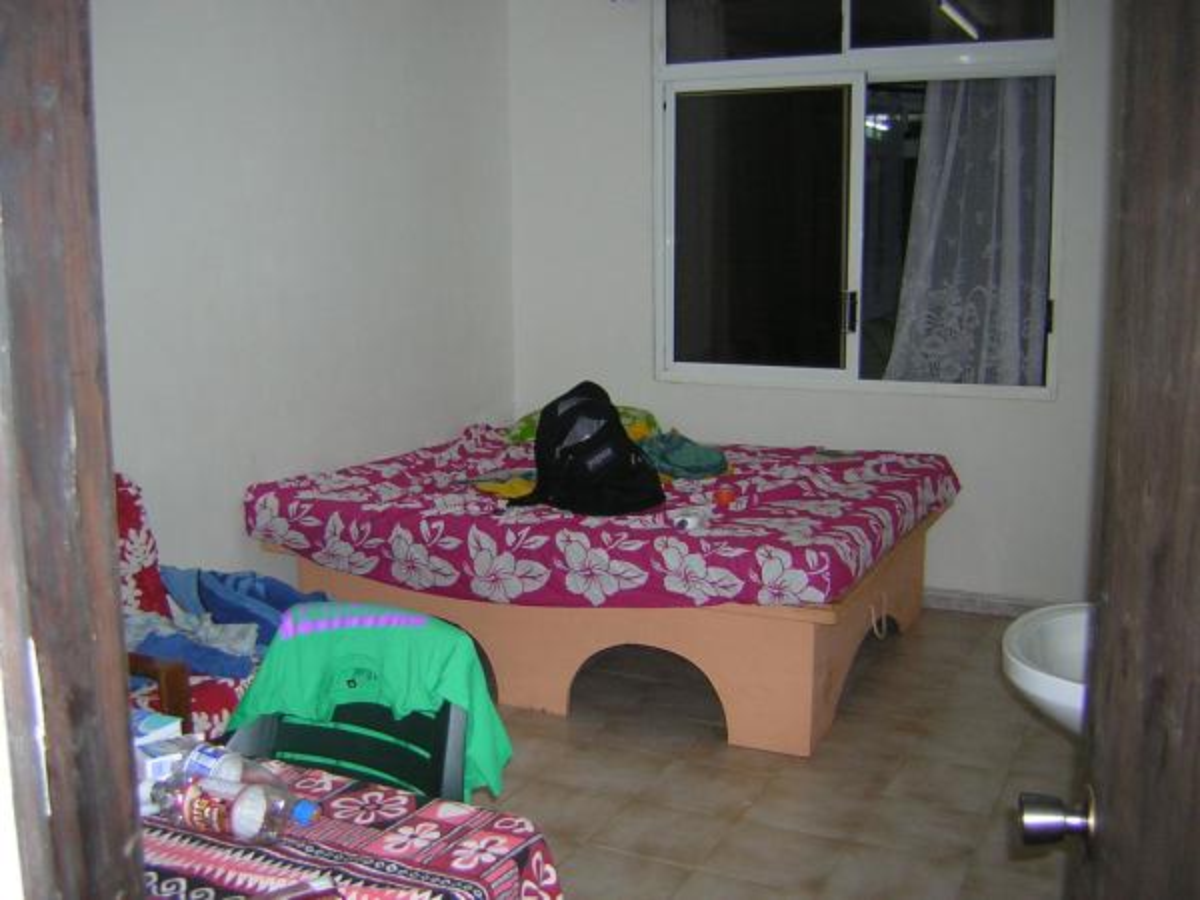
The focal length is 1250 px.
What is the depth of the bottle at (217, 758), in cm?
174.5
